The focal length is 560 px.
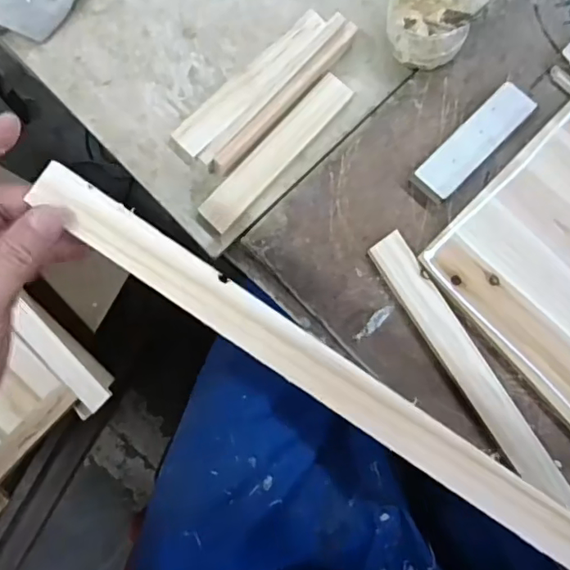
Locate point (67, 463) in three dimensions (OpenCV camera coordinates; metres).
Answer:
(-0.381, 0.314, 0.977)

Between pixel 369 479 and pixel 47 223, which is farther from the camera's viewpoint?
pixel 369 479

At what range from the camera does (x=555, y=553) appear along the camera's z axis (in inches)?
12.65

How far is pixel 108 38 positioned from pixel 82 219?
0.723 feet

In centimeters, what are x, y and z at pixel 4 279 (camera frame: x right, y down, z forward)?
(-14.3, -0.3, 28.4)

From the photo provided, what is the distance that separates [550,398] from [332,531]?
0.727 feet

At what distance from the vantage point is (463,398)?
41.9cm

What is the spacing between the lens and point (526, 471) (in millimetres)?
407

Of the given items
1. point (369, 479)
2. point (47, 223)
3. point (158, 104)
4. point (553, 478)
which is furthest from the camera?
point (369, 479)

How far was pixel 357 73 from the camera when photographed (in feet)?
1.516

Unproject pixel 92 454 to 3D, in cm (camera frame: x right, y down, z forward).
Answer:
(-36.8, 32.4, 106.4)

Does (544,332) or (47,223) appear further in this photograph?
(544,332)

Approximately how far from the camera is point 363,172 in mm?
443

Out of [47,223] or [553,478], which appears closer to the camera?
[47,223]

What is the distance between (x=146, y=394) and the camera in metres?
1.074

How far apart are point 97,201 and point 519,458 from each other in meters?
0.341

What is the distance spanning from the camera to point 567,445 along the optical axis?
1.389ft

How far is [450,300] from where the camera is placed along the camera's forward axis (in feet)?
1.399

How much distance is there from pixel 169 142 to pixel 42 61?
0.405ft

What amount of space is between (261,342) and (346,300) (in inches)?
5.23

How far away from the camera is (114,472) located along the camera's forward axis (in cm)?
106.6

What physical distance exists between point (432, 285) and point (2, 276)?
0.292 meters

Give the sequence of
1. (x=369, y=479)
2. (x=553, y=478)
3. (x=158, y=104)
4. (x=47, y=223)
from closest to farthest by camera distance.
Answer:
1. (x=47, y=223)
2. (x=553, y=478)
3. (x=158, y=104)
4. (x=369, y=479)
